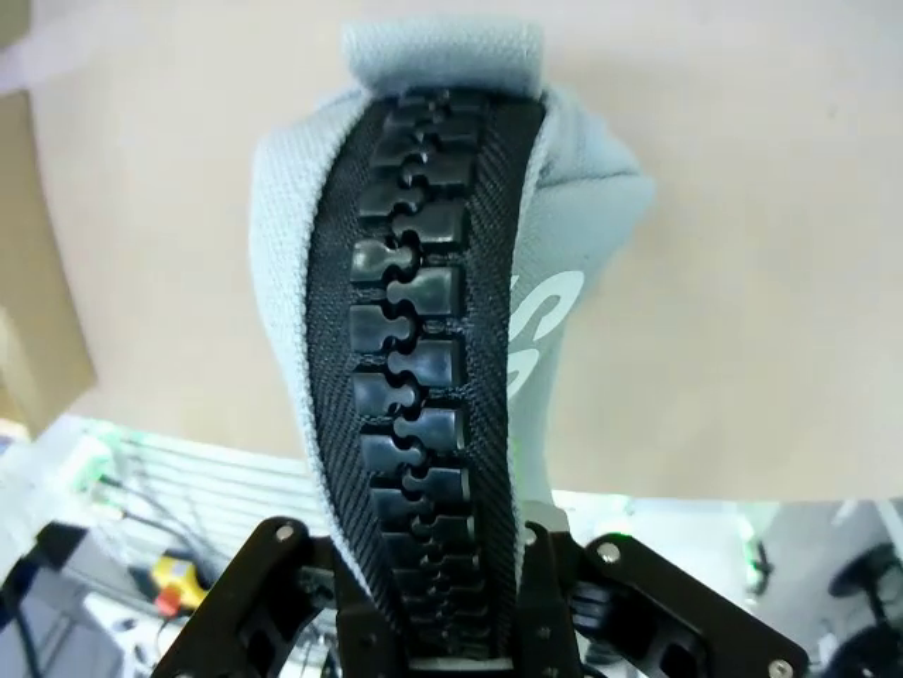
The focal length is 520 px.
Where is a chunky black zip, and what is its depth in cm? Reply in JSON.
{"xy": [425, 375], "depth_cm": 6.4}
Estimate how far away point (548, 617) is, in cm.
8.3
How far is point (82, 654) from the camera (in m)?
2.192
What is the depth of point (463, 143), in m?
0.064
